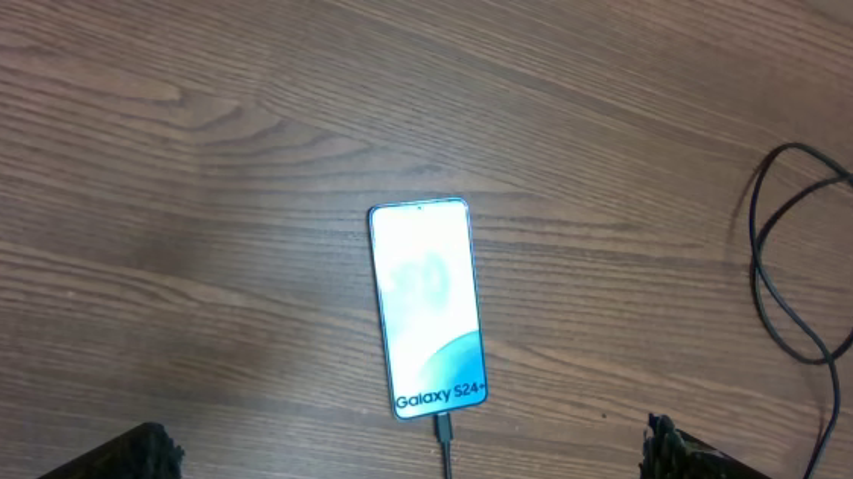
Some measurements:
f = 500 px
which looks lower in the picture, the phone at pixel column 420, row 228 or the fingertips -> the fingertips
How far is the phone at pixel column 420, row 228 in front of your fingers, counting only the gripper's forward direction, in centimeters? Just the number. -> 26.7
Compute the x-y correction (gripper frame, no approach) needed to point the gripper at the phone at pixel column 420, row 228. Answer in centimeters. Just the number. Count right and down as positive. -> [0.5, 5.6]
